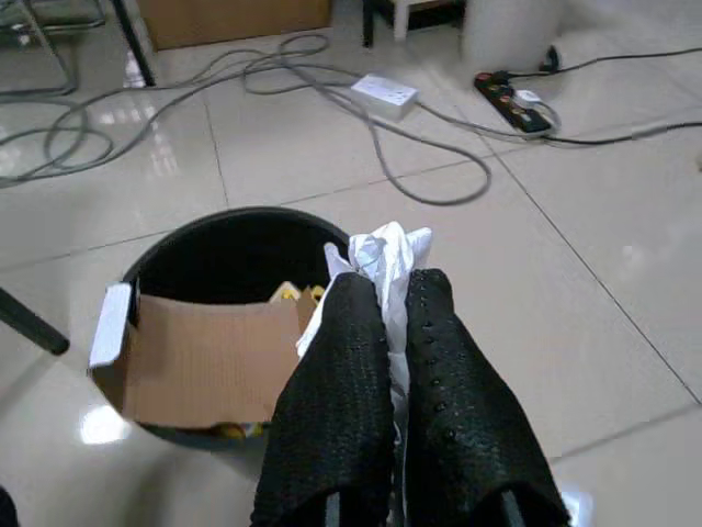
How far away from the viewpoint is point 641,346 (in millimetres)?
683

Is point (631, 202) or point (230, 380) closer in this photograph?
point (230, 380)

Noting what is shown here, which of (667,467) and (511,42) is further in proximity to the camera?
(511,42)

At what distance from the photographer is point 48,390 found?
2.145ft

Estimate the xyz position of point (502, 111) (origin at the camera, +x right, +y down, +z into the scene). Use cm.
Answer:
(34.7, -34.3, 101.7)

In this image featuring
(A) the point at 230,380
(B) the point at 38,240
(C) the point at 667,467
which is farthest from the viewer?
(B) the point at 38,240

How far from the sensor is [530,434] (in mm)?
60

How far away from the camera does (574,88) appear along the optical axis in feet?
3.58

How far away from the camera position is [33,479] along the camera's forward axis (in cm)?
58.5

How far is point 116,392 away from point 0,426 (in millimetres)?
445

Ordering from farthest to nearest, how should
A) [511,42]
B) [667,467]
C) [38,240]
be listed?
[511,42] > [38,240] > [667,467]

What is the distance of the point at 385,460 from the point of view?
0.188ft

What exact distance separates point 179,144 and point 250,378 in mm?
723

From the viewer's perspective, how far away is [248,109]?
1053 millimetres

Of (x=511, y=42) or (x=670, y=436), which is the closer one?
(x=670, y=436)

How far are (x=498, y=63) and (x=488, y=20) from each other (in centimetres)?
10.6

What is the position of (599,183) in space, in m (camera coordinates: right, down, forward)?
(0.498, -0.154, 0.892)

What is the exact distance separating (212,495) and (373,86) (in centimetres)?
88.3

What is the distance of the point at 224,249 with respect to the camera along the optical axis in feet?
1.67

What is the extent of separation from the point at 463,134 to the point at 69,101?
37.63 inches

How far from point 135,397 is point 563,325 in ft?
2.03

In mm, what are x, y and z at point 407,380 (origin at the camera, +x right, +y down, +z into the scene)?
(9, 20, 75)

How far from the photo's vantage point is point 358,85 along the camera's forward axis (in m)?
1.04
